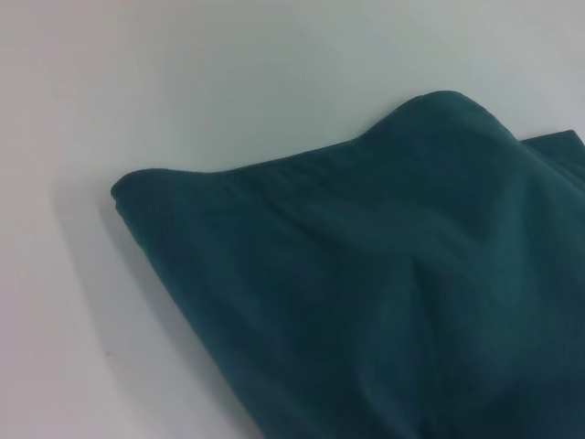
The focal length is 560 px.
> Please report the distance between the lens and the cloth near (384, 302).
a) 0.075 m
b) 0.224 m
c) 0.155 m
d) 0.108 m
b)
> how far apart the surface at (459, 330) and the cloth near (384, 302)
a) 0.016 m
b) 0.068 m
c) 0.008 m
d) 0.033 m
d)
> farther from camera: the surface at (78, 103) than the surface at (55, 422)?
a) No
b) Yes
b)
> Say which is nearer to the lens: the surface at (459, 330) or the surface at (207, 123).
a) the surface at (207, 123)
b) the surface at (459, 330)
b)
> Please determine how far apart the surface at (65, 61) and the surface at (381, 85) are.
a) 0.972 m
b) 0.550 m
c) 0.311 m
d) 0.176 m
d)
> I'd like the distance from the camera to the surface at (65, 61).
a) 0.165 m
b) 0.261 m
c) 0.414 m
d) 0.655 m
b)
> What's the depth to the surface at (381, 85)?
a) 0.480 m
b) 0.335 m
b)
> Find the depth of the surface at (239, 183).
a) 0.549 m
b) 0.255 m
b)
